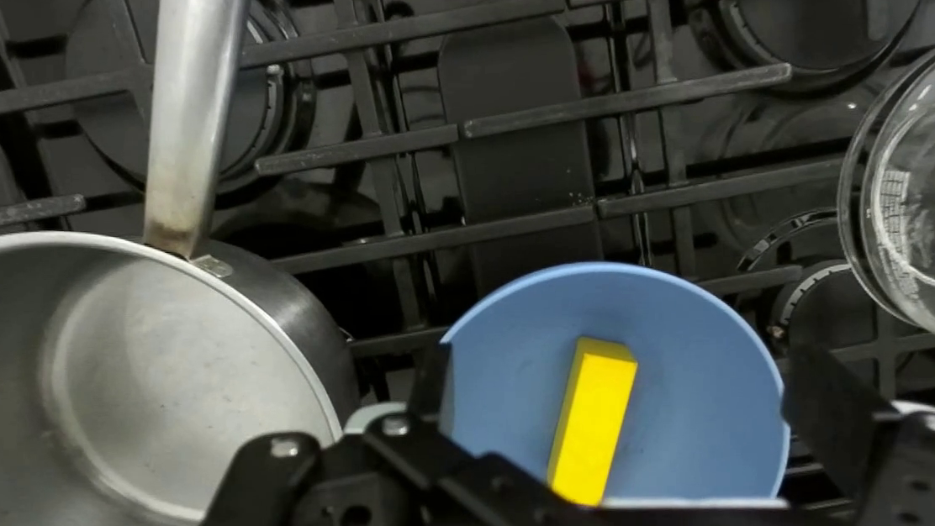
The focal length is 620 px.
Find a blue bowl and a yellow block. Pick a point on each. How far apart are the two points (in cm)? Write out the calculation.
Blue bowl: pixel (703, 391), depth ≈ 30.6 cm
Yellow block: pixel (594, 417), depth ≈ 30.3 cm
Difference in the image plane ≈ 5.5 cm
Depth difference = 30.6 - 30.3 = 0.3 cm
Distance = sqrt(difference in the image plane^2 + depth difference^2) = sqrt(5.5^2 + 0.3^2) = 5.5 cm
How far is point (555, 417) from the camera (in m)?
0.34
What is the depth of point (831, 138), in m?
0.32
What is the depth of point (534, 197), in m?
0.32
